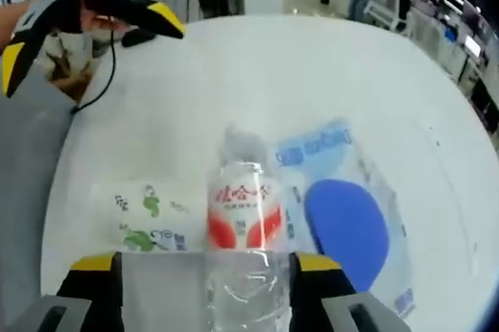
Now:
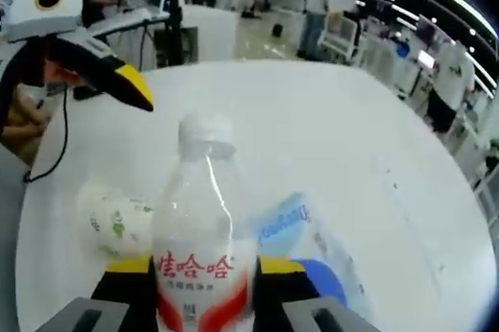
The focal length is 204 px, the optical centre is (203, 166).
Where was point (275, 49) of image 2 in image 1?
[324, 16]
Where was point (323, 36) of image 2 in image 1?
[369, 6]
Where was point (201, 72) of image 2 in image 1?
[244, 23]
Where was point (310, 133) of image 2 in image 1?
[354, 77]
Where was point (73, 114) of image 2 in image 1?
[121, 59]
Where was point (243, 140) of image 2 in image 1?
[288, 74]
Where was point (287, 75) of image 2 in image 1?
[332, 29]
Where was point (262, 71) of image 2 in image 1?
[307, 24]
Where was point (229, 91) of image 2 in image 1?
[275, 37]
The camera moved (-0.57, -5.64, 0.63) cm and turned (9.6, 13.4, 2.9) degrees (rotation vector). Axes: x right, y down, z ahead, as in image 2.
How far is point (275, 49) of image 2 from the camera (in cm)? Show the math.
Match in image 1: (324, 16)
Lens distortion: too large to triangulate
Depth ≈ 307.6 cm
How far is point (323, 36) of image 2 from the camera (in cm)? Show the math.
Match in image 1: (369, 6)
Lens distortion: too large to triangulate
Depth ≈ 200.7 cm
